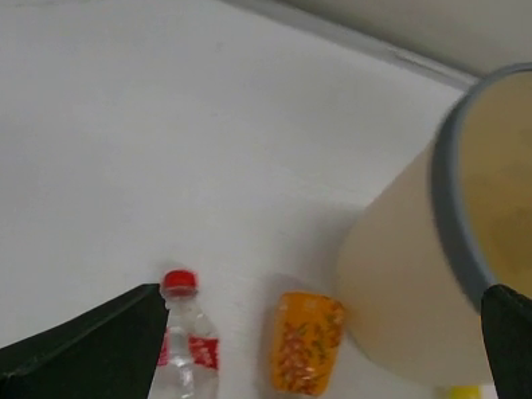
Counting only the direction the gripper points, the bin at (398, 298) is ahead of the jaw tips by 0.15 m.
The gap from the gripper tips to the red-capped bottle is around 0.30 m.
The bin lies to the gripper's right.
